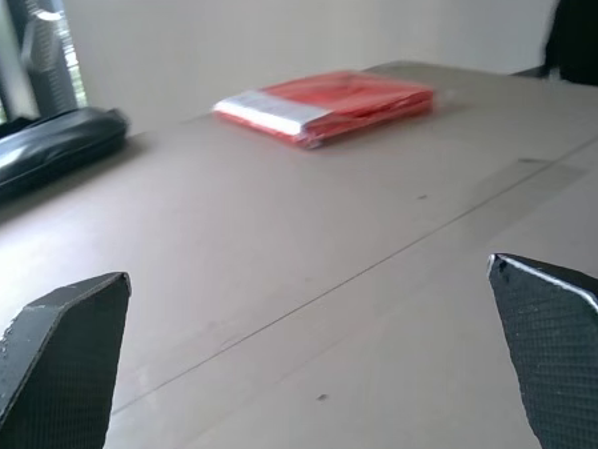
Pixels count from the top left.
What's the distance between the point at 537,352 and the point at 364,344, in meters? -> 0.191 meters
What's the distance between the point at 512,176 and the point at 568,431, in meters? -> 0.412 meters
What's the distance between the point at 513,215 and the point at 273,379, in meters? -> 0.236 meters
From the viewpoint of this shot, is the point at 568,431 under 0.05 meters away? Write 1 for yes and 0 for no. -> 0
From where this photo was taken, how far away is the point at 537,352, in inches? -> 3.4 inches
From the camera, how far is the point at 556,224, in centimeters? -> 37.8 centimeters
